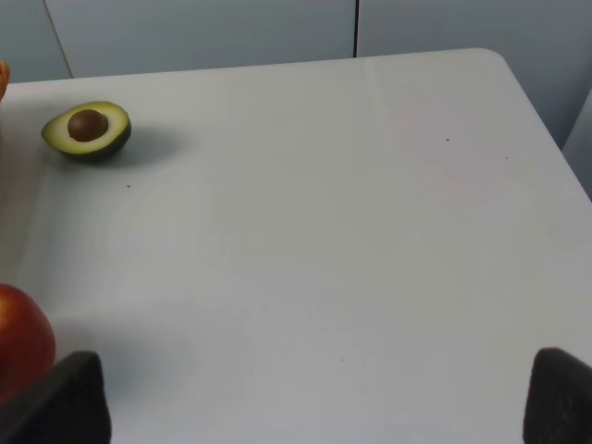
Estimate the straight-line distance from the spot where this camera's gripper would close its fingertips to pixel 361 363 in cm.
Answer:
29.9

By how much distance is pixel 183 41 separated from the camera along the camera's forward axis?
0.789m

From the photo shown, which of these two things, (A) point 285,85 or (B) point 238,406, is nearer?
(B) point 238,406

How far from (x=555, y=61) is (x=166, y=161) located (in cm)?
61.1

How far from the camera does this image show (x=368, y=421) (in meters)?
0.379

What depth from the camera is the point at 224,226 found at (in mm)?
501

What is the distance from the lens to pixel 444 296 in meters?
0.446

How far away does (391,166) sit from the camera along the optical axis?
21.72 inches

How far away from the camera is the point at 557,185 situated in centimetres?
53.1

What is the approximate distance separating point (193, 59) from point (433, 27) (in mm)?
340

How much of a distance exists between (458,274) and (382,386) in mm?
121

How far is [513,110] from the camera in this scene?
61.2 centimetres

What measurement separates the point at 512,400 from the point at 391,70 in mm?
414

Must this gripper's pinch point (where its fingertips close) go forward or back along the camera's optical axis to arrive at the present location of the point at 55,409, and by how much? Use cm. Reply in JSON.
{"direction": "back", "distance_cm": 2.4}

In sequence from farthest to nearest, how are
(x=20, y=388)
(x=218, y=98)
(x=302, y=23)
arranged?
1. (x=302, y=23)
2. (x=218, y=98)
3. (x=20, y=388)

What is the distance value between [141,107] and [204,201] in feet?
0.569

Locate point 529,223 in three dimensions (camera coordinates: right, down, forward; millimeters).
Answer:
(203, 0, 498)

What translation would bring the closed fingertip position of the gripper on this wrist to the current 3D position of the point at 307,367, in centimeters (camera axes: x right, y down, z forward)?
(0.4, 7.4, 28.5)

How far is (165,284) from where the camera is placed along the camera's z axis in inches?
18.00

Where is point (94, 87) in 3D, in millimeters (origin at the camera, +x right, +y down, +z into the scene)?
(-234, -157, 656)

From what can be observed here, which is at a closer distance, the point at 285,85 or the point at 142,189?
the point at 142,189

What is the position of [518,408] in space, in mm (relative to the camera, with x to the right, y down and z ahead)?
(149, 125, 385)

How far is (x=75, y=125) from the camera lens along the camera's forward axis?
53.8 centimetres

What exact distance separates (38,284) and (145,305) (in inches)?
3.67

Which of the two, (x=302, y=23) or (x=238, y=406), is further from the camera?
(x=302, y=23)

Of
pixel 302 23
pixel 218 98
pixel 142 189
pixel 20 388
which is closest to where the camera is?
pixel 20 388

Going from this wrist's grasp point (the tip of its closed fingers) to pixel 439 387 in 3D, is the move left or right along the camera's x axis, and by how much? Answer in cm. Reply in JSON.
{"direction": "right", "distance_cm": 9.6}
